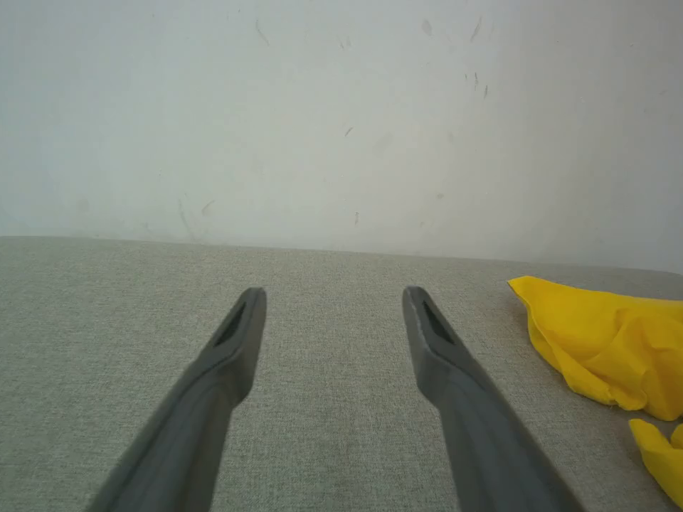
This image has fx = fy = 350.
What's the range from the camera to the point at x=543, y=207?
~0.562 m

What's the range from the camera to the point at x=494, y=219?
~0.569 m

What's the range from the camera to the point at x=514, y=328?
~0.312 m

What's the range from the camera to the point at x=377, y=277?
~0.372 m

What's the range from the camera to the point at x=430, y=216?
~0.559 m

What's the range from the camera to the point at x=477, y=104?
~0.476 m

What's the straight distance from the point at x=494, y=219 over to the point at x=514, y=328?
~0.301 m

